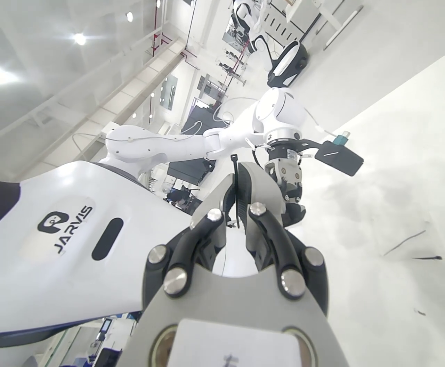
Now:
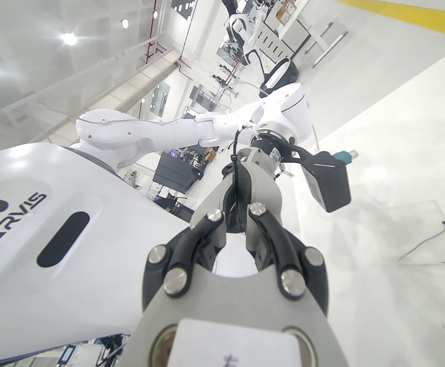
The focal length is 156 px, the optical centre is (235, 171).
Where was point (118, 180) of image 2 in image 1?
[141, 189]
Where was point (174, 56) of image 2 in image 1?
[179, 46]
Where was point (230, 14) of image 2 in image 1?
[233, 0]
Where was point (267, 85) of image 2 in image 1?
[276, 72]
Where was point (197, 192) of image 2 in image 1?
[210, 184]
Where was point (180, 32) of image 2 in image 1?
[184, 19]
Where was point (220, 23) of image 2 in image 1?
[225, 6]
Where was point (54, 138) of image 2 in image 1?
[77, 137]
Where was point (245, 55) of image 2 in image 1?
[251, 41]
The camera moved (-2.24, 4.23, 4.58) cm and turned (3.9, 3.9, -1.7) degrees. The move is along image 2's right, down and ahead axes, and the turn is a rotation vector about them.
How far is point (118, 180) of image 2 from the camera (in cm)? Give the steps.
Same point in image 1: (141, 189)
Lens distortion: small
Corrected for the turn = (141, 189) rotated by (-3.9, -3.9, 1.7) degrees = (124, 198)
Shift in y = 198 - 180 = 18 px
Pixels from centre = 198 - 171 = 27 px
Depth = (focal length × move down - pixels from centre × move ahead) / shift = (156 × 4.23 - 27 × 4.58) / 18 = (659.88 - 123.66) / 18 = 536.22 / 18 = 29.8 cm
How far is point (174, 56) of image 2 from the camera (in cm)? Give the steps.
Same point in image 1: (179, 46)
Lens distortion: small
Corrected for the turn = (179, 46) rotated by (-3.9, -3.9, 1.7) degrees = (173, 58)
Shift in y = 58 - 56 = 2 px, too small to triangulate
Estimated depth ≈ 592.0 cm
